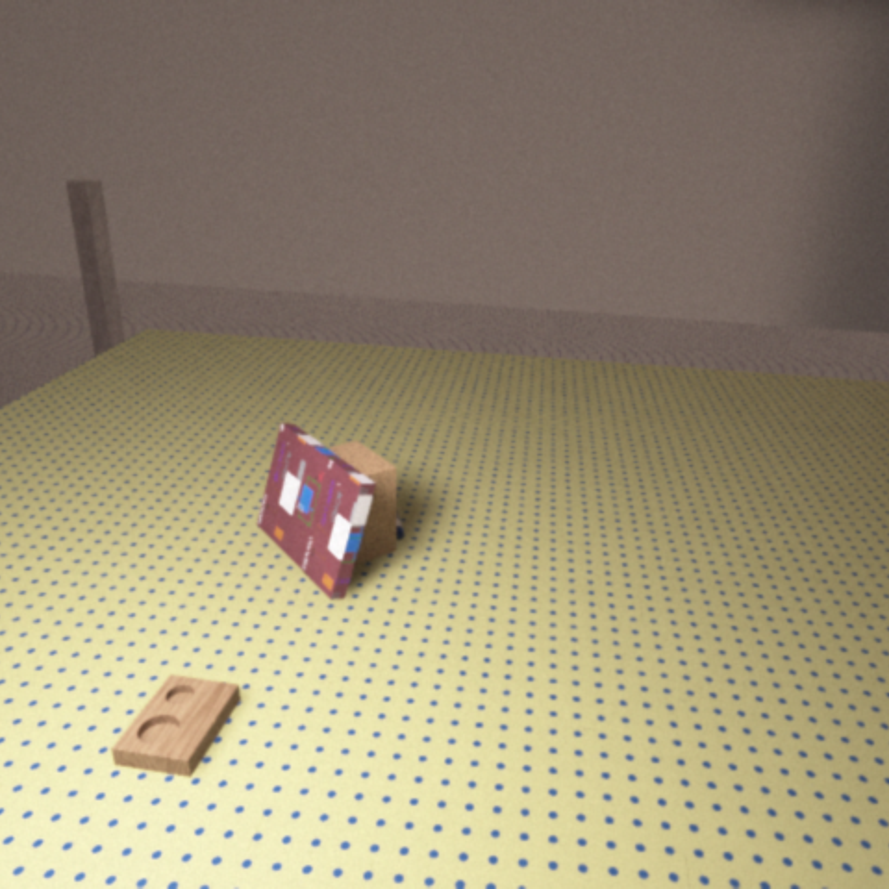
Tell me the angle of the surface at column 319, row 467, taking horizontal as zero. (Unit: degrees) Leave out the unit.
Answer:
71
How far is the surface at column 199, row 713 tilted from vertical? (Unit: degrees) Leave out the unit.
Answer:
90
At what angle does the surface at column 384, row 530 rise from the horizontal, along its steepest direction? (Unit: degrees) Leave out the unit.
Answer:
90
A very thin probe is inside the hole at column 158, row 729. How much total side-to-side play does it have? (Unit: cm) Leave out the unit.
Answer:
2
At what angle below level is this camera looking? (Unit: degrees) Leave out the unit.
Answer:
24
